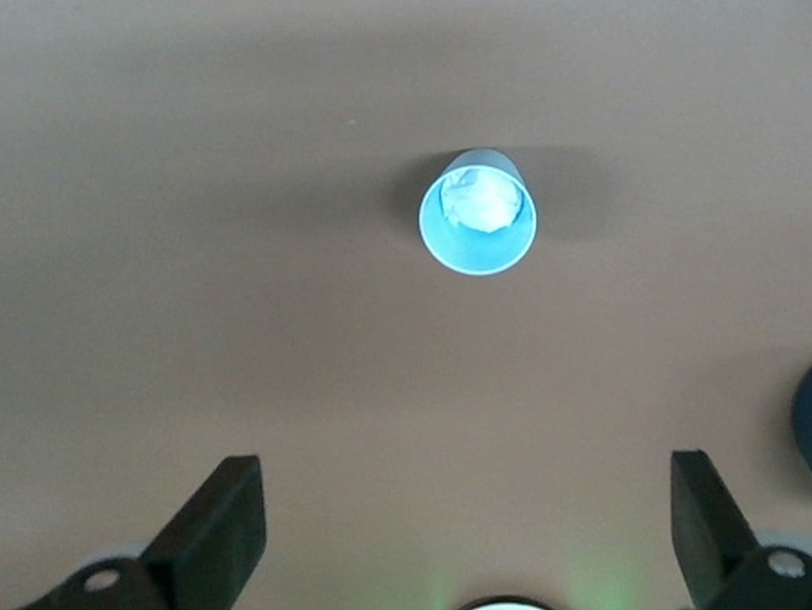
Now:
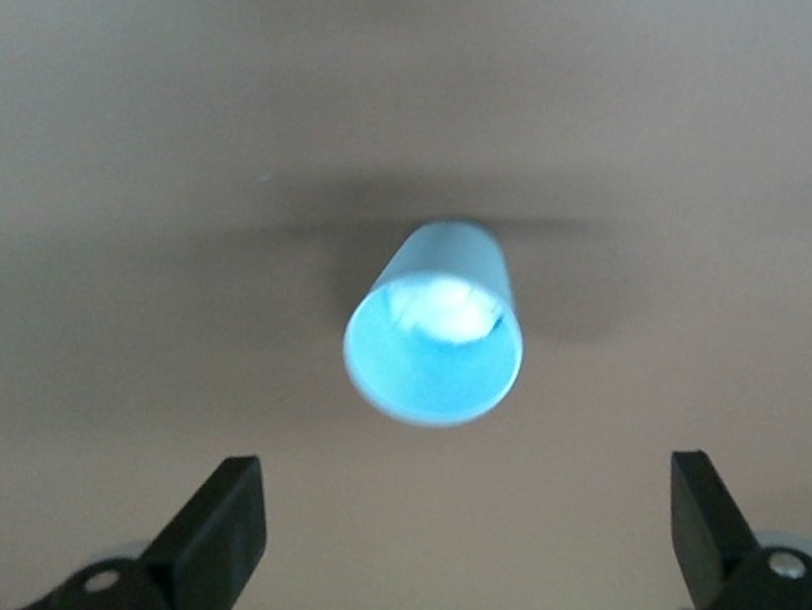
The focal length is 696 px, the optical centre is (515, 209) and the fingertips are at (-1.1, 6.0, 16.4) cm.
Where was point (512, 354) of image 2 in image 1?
[528, 229]
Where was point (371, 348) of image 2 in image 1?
[433, 231]
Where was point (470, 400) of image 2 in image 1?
[500, 262]
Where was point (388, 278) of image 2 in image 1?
[448, 172]
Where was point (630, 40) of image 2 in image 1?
[600, 18]
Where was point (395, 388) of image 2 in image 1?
[449, 255]
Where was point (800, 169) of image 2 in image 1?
[722, 104]
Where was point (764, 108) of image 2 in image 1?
[694, 62]
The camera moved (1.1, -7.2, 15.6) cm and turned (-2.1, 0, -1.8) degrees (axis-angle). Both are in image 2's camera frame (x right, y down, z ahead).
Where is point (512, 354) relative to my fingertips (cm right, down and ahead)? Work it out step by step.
Match in image 1: (528, 229)
Lens distortion: small
With the camera's turn undone = (528, 229) rotated by (2.1, 0, 1.8) degrees = (528, 204)
Parallax in y = 204 - 354 = -150 px
Pixels from centre = 204 - 209 = -5 px
Depth = (focal length · move down - pixels from centre · move ahead) / parallax = (696 · (-7.2) - (-5) · 15.6) / (-150) = (-5011.2 - (-78)) / (-150) = -4933.2 / (-150) = 32.9 cm
Right of the camera = (x - centre x) · depth / focal length = (512 - 515) · 32.9 / 696 = -0.1 cm
Down from the camera = (y - centre y) · depth / focal length = (354 - 209) · 32.9 / 696 = 6.9 cm
Offset = (right, down, depth) - fingertips = (-0.1, 6.9, 32.9) - (-1.1, 6.0, 16.4) = (1.0, 0.9, 16.5) cm
Would closing now pinch that exact spot? no
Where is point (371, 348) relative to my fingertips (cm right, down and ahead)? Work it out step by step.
Match in image 1: (433, 231)
Lens distortion: small
With the camera's turn undone = (433, 231) rotated by (2.1, 0, 1.8) degrees = (433, 203)
Parallax in y = 203 - 348 = -145 px
Pixels from centre = 203 - 209 = -6 px
Depth = (focal length · move down - pixels from centre · move ahead) / parallax = (696 · (-7.2) - (-6) · 15.6) / (-145) = (-5011.2 - (-93.6)) / (-145) = -4917.6 / (-145) = 33.9 cm
Right of the camera = (x - centre x) · depth / focal length = (371 - 515) · 33.9 / 696 = -7.0 cm
Down from the camera = (y - centre y) · depth / focal length = (348 - 209) · 33.9 / 696 = 6.8 cm
Offset = (right, down, depth) - fingertips = (-7.0, 6.8, 33.9) - (-1.1, 6.0, 16.4) = (-5.9, 0.8, 17.5) cm
Would closing now pinch that exact spot? no
